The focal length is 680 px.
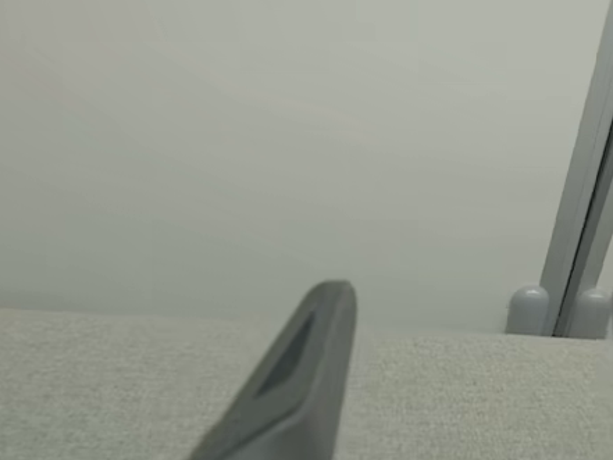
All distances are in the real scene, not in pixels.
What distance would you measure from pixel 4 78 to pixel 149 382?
37.5 centimetres

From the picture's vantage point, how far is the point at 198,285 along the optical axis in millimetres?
684

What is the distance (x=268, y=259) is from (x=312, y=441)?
58.1 centimetres

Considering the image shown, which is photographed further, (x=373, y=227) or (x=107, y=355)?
(x=373, y=227)

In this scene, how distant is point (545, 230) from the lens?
62.2 cm

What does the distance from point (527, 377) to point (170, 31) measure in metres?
0.399

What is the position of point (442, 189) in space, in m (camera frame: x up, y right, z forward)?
(0.036, 0.121, 0.615)

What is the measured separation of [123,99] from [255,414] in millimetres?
561

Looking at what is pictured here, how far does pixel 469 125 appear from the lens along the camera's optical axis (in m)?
0.586

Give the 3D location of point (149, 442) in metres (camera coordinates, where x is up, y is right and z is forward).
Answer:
(-0.085, -0.060, 0.294)

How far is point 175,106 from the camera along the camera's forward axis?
611mm

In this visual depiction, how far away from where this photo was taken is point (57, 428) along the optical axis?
0.998 feet

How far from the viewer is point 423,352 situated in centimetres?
36.2

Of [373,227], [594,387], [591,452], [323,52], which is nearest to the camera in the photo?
[591,452]

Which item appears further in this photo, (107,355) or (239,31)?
(239,31)

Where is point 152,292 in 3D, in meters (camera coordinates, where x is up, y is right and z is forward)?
(-0.060, -0.136, 0.692)

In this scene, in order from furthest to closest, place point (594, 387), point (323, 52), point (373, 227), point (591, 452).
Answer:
1. point (373, 227)
2. point (323, 52)
3. point (594, 387)
4. point (591, 452)

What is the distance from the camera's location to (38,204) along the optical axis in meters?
0.663

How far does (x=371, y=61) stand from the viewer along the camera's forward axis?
574mm

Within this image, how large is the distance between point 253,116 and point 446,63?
0.546ft

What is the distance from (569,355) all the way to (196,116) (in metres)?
0.378

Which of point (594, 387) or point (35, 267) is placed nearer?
point (594, 387)

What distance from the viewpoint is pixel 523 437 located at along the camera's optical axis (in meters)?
0.293
